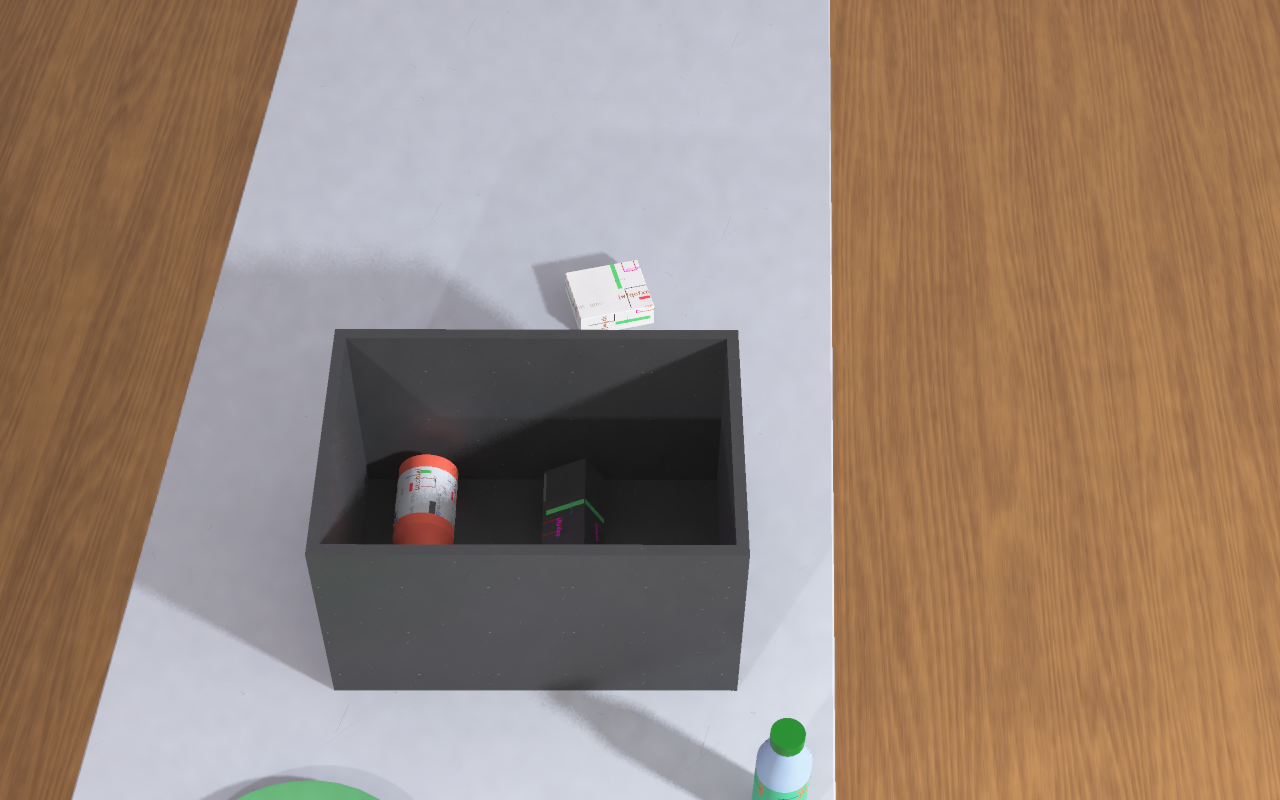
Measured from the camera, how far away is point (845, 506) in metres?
2.918

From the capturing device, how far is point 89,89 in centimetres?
352.7

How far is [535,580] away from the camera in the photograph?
1638mm

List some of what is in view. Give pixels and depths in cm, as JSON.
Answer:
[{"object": "box", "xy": [609, 297], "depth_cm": 206.6}]

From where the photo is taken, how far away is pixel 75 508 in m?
2.900

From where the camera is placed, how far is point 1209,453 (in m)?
2.993

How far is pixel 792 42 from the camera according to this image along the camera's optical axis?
239.4 centimetres

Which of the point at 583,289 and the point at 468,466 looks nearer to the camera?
the point at 468,466

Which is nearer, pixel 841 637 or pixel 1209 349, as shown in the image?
pixel 841 637

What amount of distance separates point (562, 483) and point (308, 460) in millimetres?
278

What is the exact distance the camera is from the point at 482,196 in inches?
86.89

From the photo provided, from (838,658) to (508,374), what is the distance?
1.096 metres

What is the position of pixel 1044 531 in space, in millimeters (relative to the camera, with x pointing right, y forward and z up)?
(621, 2891, -202)

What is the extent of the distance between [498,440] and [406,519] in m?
0.126

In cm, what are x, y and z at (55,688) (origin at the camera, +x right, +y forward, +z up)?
(-83.6, 269.3, -41.3)

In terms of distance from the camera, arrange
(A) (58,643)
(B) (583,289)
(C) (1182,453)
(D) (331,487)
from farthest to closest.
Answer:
(C) (1182,453)
(A) (58,643)
(B) (583,289)
(D) (331,487)

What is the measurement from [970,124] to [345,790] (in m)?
2.180

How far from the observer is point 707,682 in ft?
5.799
